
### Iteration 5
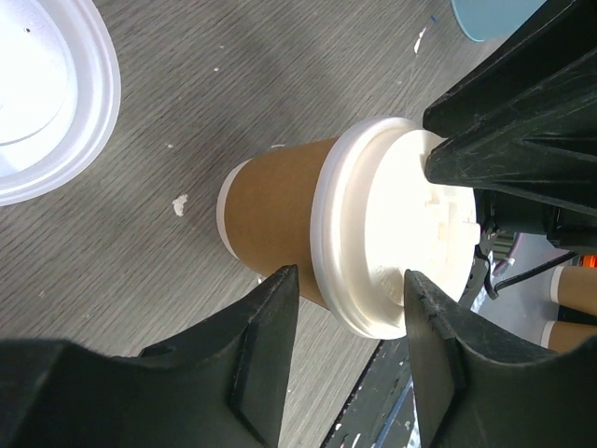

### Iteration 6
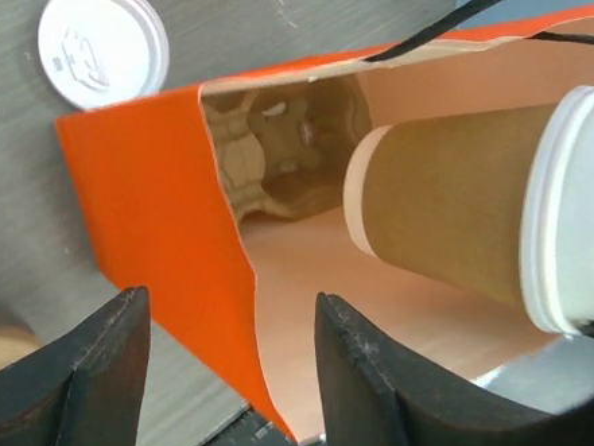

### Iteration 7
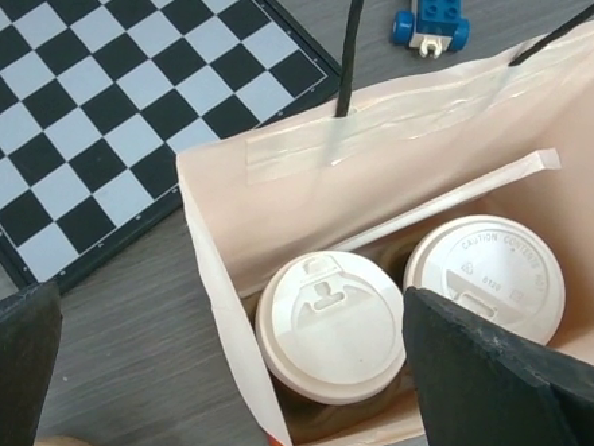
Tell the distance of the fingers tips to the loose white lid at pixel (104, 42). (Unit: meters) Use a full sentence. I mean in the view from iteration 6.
The loose white lid at pixel (104, 42) lies roughly 0.317 m from the fingertips.
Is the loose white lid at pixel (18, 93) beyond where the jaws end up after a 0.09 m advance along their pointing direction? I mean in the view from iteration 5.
no
